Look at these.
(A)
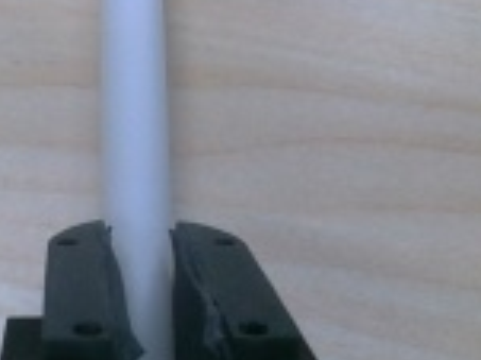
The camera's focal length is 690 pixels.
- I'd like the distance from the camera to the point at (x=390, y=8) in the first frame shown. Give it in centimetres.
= 15.5
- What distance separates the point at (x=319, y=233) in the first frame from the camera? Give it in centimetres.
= 12.9
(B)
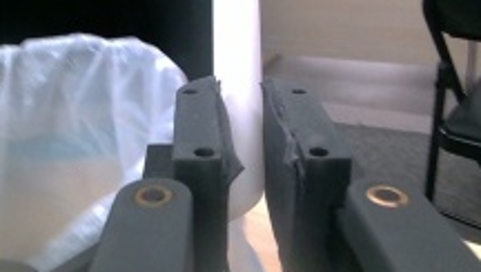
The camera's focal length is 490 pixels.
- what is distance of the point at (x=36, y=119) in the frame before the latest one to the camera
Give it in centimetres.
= 13.2
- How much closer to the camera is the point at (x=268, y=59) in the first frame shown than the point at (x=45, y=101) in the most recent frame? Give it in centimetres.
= 16.6
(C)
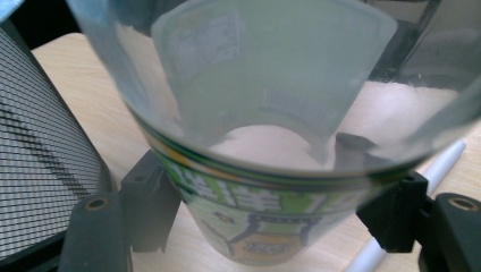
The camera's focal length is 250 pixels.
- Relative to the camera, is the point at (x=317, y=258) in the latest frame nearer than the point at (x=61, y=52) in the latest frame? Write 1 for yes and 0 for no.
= 1
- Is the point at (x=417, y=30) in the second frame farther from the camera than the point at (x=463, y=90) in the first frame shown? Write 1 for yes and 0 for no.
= 1
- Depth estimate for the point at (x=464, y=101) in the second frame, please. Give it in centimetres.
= 107.9
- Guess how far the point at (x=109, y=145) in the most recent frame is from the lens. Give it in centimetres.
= 28.7
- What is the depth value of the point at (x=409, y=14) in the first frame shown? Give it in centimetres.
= 15.4
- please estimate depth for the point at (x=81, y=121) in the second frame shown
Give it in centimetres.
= 31.6
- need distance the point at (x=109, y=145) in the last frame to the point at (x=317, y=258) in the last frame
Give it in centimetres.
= 24.8
